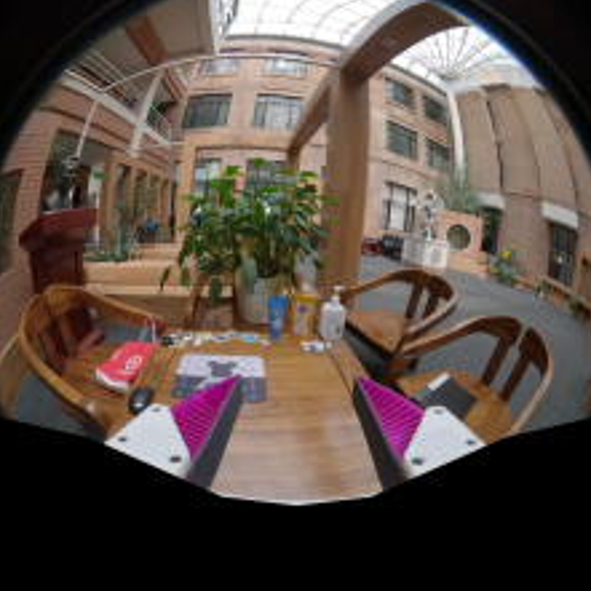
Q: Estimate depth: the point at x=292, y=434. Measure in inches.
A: About 17.3 inches
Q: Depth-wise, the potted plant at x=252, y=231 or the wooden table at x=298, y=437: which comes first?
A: The wooden table
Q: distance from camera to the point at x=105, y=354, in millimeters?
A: About 800 millimeters
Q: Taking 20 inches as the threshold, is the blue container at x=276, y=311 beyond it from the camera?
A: Yes
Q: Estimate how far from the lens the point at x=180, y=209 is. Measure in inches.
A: About 161.7 inches
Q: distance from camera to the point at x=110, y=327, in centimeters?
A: About 169.2 centimeters
